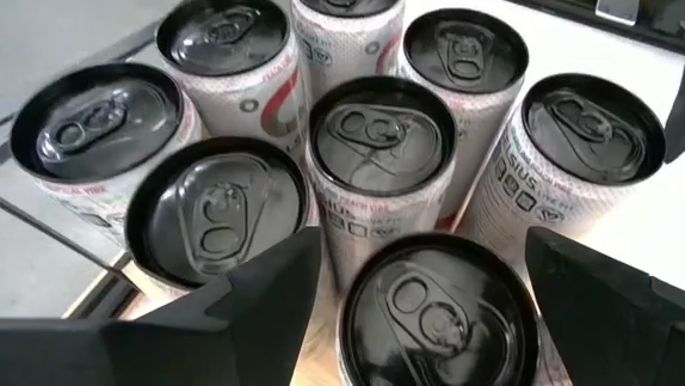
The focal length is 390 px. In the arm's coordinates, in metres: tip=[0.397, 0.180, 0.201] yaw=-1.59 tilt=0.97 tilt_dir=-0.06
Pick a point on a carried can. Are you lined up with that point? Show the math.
Carried can: pixel (108, 121)
Where the gripper would land, going straight down: (413, 268)
Gap right in the image ~ -0.108 m
Gap up in the image ~ 0.044 m
Image right, in the arm's axes = (cos(yaw), sin(yaw)) = (cos(-1.59), sin(-1.59)) = (-0.019, -1.000)
Image up, in the arm's axes = (-sin(yaw), cos(yaw)) = (1.000, -0.019)
Move = gap right * image right + gap up * image up = -0.108 * (-0.019, -1.000) + 0.044 * (1.000, -0.019) = (0.046, 0.107) m
New position = tip + move = (0.397, 0.180) + (0.046, 0.107) = (0.443, 0.287) m
Distance to move = sqrt(0.046**2 + 0.107**2) = 0.116 m
Lined up (within 0.02 m)? 0.116 >= 0.02, so no
